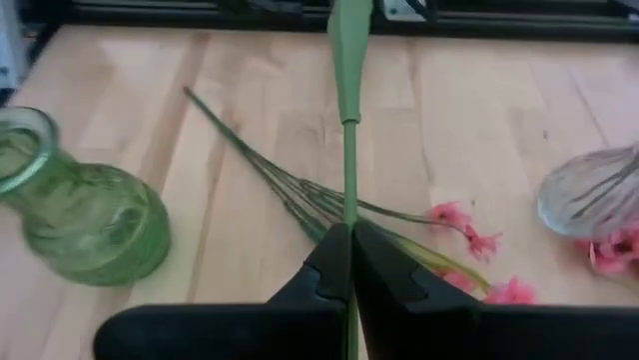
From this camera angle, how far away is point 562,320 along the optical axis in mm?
35

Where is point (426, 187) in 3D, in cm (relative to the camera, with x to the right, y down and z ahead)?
(9.4, 0.6, 28.7)

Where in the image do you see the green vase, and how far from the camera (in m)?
[86,216], 0.176 m

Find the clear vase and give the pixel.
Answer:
[599,190]

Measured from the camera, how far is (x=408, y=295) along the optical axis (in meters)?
0.061

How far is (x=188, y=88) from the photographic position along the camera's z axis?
34.1 cm

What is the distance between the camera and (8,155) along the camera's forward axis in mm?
144

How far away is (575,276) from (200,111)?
0.361m

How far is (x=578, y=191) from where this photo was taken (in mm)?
233

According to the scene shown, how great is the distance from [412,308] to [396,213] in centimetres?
22.1

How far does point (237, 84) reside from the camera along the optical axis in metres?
0.345

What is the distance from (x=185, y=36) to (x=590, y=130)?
45.9 cm

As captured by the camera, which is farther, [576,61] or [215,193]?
[576,61]

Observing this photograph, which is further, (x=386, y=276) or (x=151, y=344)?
(x=386, y=276)

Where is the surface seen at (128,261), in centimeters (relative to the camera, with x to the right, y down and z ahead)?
(-12.3, 5.1, 20.4)

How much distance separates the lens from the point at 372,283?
0.250ft

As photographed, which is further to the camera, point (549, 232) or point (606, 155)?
point (549, 232)

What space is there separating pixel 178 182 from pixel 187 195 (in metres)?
0.016

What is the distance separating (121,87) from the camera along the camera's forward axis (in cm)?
34.0

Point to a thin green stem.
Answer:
(348,150)
